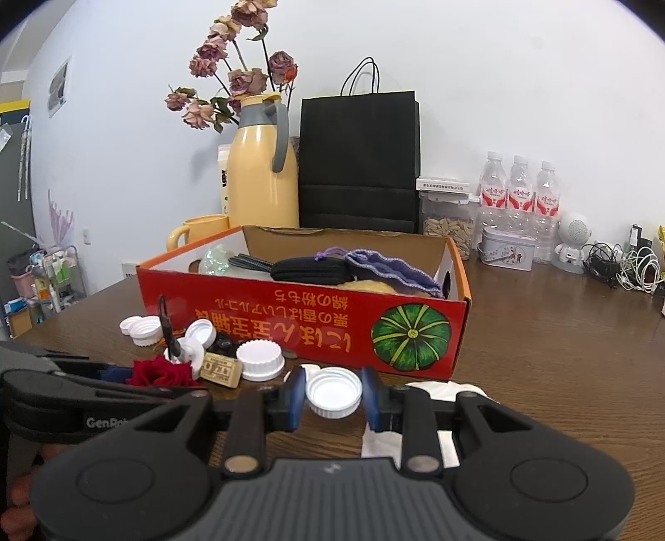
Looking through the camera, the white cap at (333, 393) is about 0.125 m away.
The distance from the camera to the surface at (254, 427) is 0.071 m.
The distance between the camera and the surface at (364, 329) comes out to 0.234 m.
